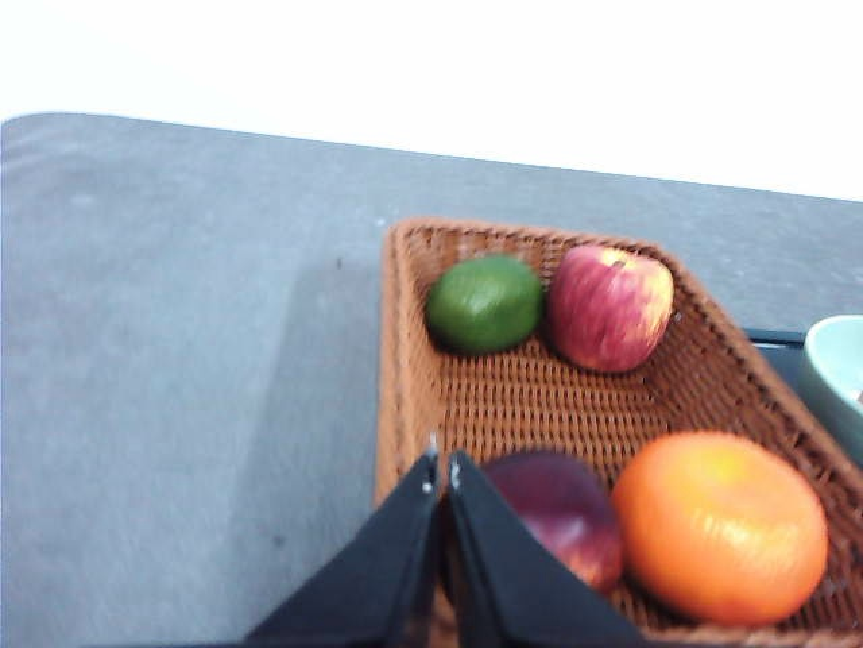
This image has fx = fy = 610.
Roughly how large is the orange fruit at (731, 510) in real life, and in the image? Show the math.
Actual size: about 7.3 cm
Edges: (668, 605), (770, 452)
Size in the image = sqrt((770 - 668)^2 + (605 - 452)^2) = 184 px
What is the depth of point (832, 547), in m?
0.243
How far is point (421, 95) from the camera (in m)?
0.676
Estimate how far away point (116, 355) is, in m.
0.346
